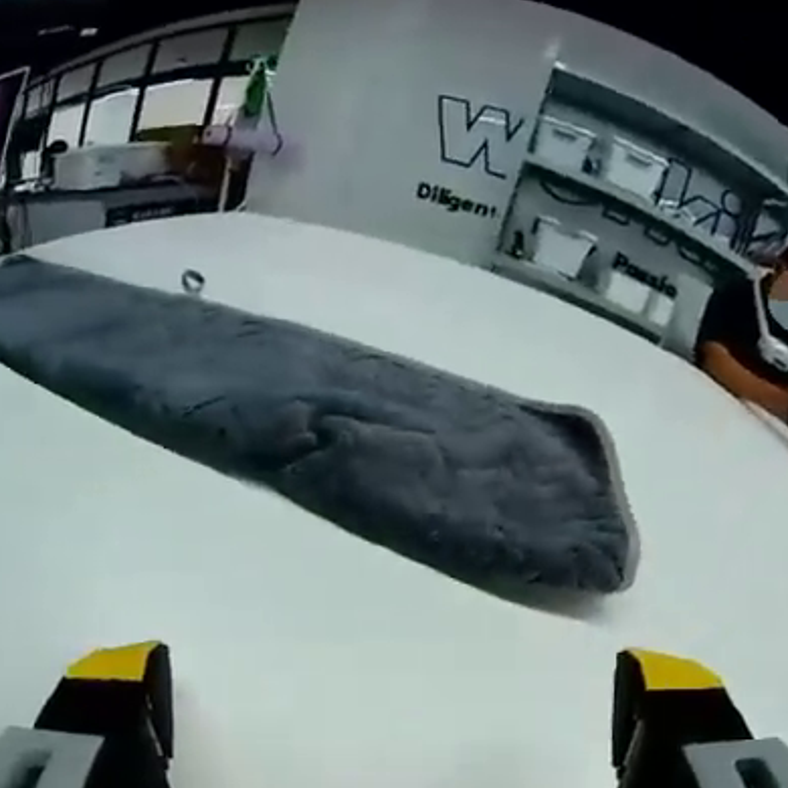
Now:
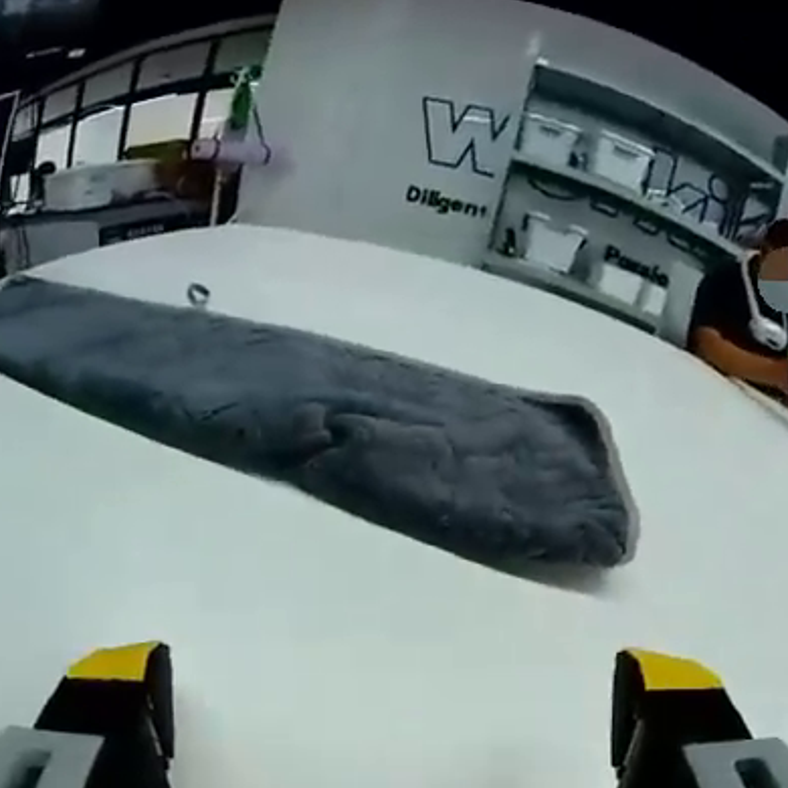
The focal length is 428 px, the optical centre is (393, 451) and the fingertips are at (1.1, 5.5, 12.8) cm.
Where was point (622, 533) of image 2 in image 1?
[620, 558]
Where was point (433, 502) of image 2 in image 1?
[423, 515]
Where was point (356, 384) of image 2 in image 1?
[346, 384]
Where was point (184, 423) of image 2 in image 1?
[163, 419]
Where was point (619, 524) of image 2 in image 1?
[617, 548]
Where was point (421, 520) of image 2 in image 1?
[409, 534]
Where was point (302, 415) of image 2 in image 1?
[286, 415]
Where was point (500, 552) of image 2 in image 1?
[488, 573]
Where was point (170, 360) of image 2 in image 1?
[158, 351]
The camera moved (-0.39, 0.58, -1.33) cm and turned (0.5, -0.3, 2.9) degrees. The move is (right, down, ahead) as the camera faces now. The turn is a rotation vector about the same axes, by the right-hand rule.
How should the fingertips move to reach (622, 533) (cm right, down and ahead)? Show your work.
Same point in image 1: (620, 558)
Lens distortion: too large to triangulate
Depth ~ 18.6 cm
Right of the camera ~ 11.2 cm
Down from the camera ~ 4.0 cm
From the fingertips = (right, down, depth) - fingertips = (11.2, 4.0, 18.6) - (1.1, 5.5, 12.8) = (10.1, -1.5, 5.8) cm
Between the fingers? no
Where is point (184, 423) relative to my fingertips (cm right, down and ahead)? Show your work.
Same point in image 1: (163, 419)
Lens distortion: too large to triangulate
Depth ~ 22.0 cm
Right of the camera ~ -11.8 cm
Down from the camera ~ -1.6 cm
From the fingertips = (right, down, depth) - fingertips = (-11.8, -1.6, 22.0) - (1.1, 5.5, 12.8) = (-12.9, -7.1, 9.2) cm
Between the fingers? no
